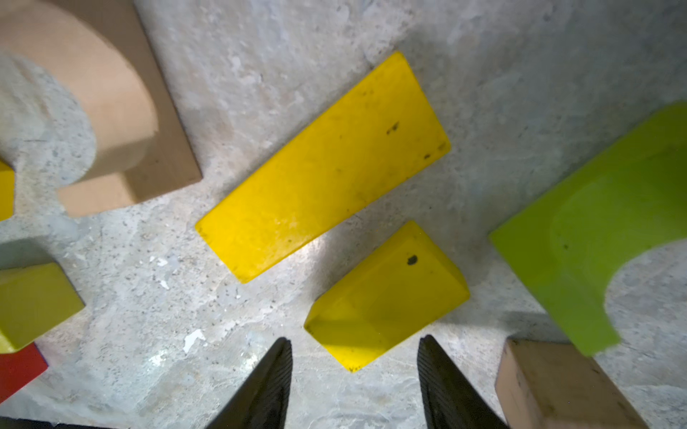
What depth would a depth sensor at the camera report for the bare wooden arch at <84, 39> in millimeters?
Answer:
Approx. 71 mm.
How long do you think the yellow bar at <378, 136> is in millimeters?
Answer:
Approx. 88 mm.
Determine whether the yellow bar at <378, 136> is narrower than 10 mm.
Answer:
No.
